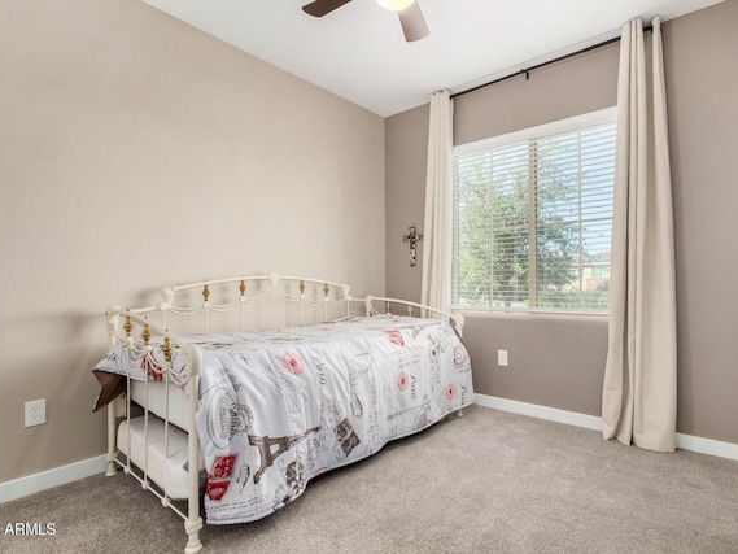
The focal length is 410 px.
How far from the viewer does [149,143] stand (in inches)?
88.5

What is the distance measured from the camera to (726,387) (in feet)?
7.05

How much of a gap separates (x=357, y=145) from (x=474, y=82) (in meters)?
1.04

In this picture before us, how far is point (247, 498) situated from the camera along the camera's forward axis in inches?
56.8

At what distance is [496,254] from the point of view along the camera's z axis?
3090mm

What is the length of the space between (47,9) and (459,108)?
259 centimetres

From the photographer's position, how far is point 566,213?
275 cm

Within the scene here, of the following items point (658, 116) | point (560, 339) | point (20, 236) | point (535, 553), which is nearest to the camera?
point (535, 553)

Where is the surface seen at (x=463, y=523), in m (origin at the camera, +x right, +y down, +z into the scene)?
(0.36, 0.94, 1.56)

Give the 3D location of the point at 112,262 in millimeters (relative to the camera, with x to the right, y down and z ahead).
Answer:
(-1285, -71, 2093)

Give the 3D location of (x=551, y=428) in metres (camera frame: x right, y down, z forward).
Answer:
(1.17, 0.97, 2.59)

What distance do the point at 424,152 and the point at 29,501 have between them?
10.6 feet

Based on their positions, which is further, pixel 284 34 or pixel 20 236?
pixel 284 34

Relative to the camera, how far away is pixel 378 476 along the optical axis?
76.6 inches

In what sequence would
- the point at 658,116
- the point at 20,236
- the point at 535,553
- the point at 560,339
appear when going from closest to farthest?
the point at 535,553 < the point at 20,236 < the point at 658,116 < the point at 560,339

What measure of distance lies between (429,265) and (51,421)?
2.50m

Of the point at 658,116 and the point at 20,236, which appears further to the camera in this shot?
the point at 658,116

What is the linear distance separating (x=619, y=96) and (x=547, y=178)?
0.63 metres

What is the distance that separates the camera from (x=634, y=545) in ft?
4.65

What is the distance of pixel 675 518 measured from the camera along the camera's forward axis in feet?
5.18

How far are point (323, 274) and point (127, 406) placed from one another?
1.61m

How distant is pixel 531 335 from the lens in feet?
9.44

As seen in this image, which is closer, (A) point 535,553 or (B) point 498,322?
(A) point 535,553
